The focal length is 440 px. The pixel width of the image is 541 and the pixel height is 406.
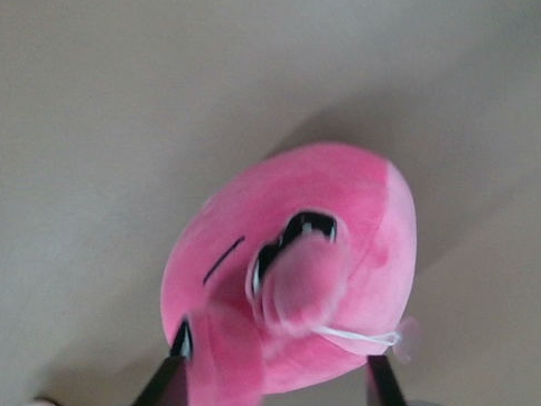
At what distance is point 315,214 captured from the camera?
20.8cm

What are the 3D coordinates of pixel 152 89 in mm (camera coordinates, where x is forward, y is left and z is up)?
(330, 86, 84)

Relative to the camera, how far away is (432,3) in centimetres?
28.2

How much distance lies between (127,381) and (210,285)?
0.294 metres

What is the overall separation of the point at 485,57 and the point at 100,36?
0.891 feet

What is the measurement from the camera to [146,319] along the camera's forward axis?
16.03 inches

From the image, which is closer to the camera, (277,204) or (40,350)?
(277,204)

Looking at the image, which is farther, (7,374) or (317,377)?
(7,374)

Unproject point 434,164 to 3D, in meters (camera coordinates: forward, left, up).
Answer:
(0.319, -0.123, 0.029)

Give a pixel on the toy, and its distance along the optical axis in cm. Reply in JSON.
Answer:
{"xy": [292, 270], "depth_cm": 17.8}

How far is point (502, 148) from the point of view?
1.009 feet

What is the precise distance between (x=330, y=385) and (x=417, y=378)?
0.267ft

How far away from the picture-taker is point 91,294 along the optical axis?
0.405 meters

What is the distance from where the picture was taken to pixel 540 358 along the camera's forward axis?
1.200 feet

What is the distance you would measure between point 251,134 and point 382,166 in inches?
4.22

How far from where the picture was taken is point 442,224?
334 mm

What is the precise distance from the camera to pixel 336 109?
31.6cm

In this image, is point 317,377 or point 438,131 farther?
point 438,131
